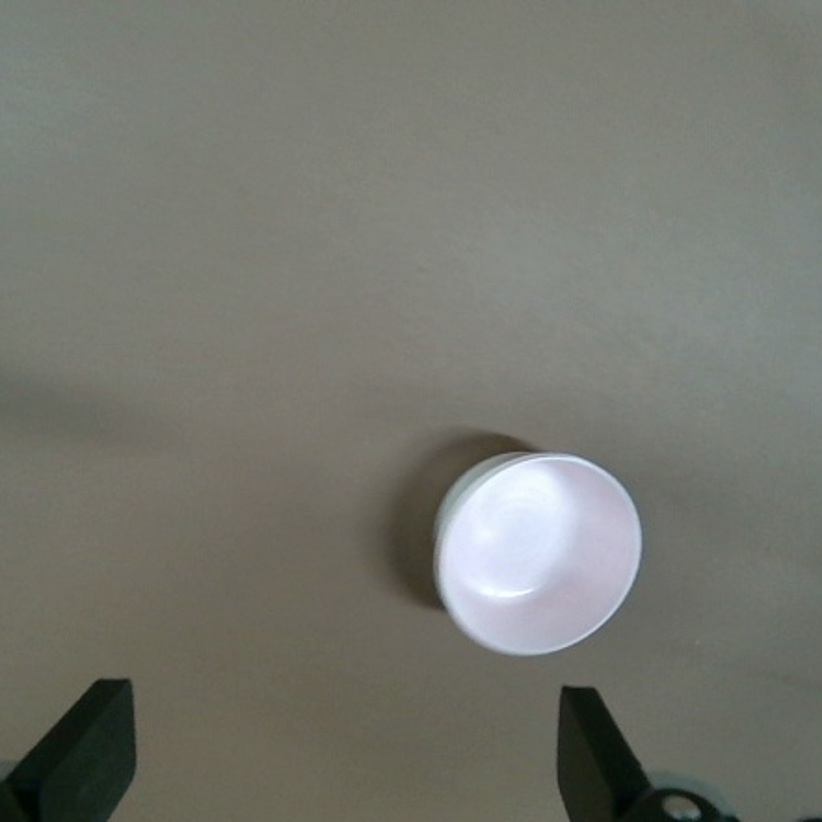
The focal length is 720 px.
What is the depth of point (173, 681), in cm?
43.2
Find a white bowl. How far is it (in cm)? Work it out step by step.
Position in the image: (538, 529)
Opposite edges: (538, 454), (538, 653)
Size in the image = 653 − 454 = 199 px
True size ≈ 11.8 cm
Distance = focal length × true size ÷ size in the image = 720 × 11.8 ÷ 199 = 42.7 cm
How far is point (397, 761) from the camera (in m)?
0.48
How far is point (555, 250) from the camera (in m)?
0.41
